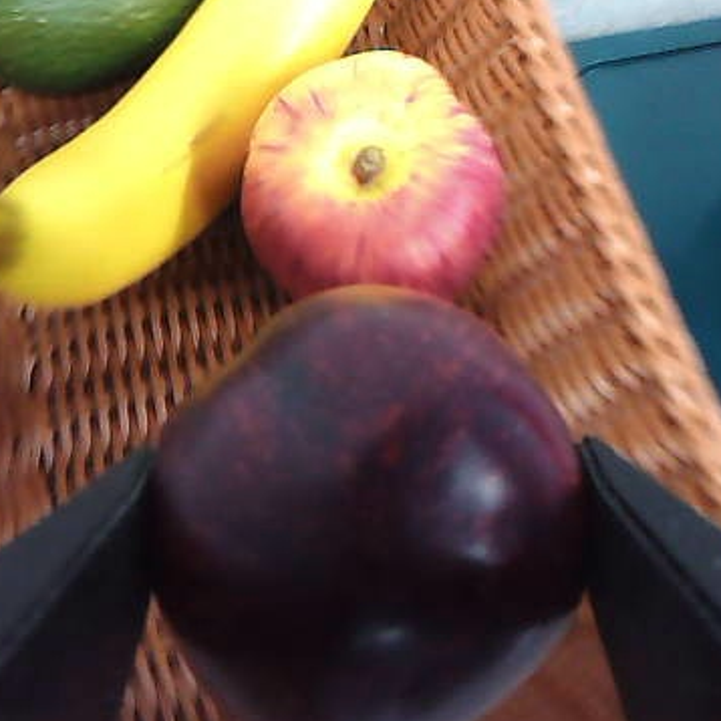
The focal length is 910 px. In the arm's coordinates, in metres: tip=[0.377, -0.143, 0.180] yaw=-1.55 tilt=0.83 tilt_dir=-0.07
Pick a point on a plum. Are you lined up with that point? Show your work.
Plum: at (371, 508)
Going straight down, the gripper lands at: (379, 468)
Error right in the image ~ -0.003 m
Error up in the image ~ -0.010 m
Image right, in the arm's axes = (cos(yaw), sin(yaw)) = (cos(-1.55), sin(-1.55)) = (0.021, -1.000)
Image up, in the arm's axes = (-sin(yaw), cos(yaw)) = (1.000, 0.021)
Move = error right * image right + error up * image up = -0.003 * (0.021, -1.000) + (-0.010) * (1.000, 0.021) = (-0.010, 0.003) m
Target = tip + move = (0.377, -0.143) + (-0.010, 0.003) = (0.367, -0.140) m
Length of the move = sqrt((-0.010)**2 + 0.003**2) = 0.010 m
Lined up (within 0.02 m)? 0.010 < 0.02, so yes
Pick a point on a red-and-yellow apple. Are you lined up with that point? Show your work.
Red-and-yellow apple: at (371, 174)
Going straight down, the gripper lands at: (379, 468)
Error right in the image ~ 0.006 m
Error up in the image ~ 0.089 m
Image right, in the arm's axes = (cos(yaw), sin(yaw)) = (cos(-1.55), sin(-1.55)) = (0.021, -1.000)
Image up, in the arm's axes = (-sin(yaw), cos(yaw)) = (1.000, 0.021)
Move = error right * image right + error up * image up = 0.006 * (0.021, -1.000) + 0.089 * (1.000, 0.021) = (0.089, -0.004) m
Target = tip + move = (0.377, -0.143) + (0.089, -0.004) = (0.466, -0.147) m
Length of the move = sqrt(0.089**2 + (-0.004)**2) = 0.089 m
Lined up (within 0.02 m)? 0.089 >= 0.02, so no
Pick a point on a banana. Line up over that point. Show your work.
Banana: at (206, 67)
Going straight down, the gripper lands at: (379, 468)
Error right in the image ~ -0.039 m
Error up in the image ~ 0.130 m
Image right, in the arm's axes = (cos(yaw), sin(yaw)) = (cos(-1.55), sin(-1.55)) = (0.021, -1.000)
Image up, in the arm's axes = (-sin(yaw), cos(yaw)) = (1.000, 0.021)
Move = error right * image right + error up * image up = -0.039 * (0.021, -1.000) + 0.130 * (1.000, 0.021) = (0.129, 0.042) m
Target = tip + move = (0.377, -0.143) + (0.129, 0.042) = (0.506, -0.101) m
Length of the move = sqrt(0.129**2 + 0.042**2) = 0.136 m
Lined up before moving (within 0.02 m)? 0.136 >= 0.02, so no
